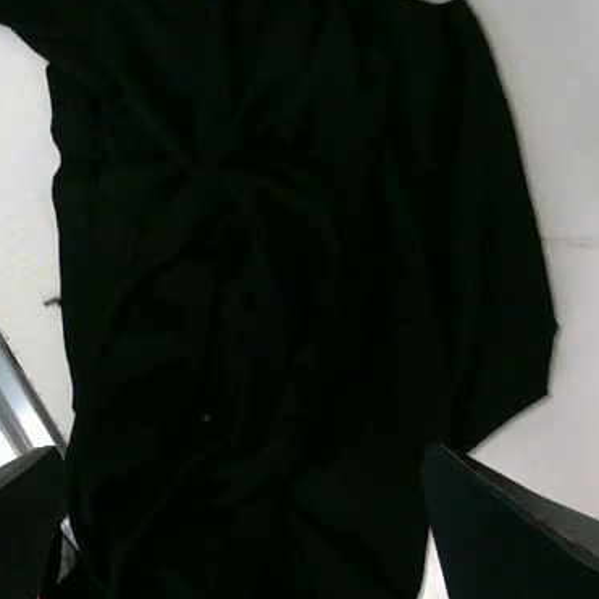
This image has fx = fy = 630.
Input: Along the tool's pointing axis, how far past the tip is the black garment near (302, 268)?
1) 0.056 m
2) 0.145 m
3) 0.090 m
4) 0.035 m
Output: 3) 0.090 m
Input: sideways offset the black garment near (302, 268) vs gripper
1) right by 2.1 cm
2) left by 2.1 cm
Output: 1) right by 2.1 cm
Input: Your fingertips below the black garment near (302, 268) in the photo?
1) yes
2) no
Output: 1) yes
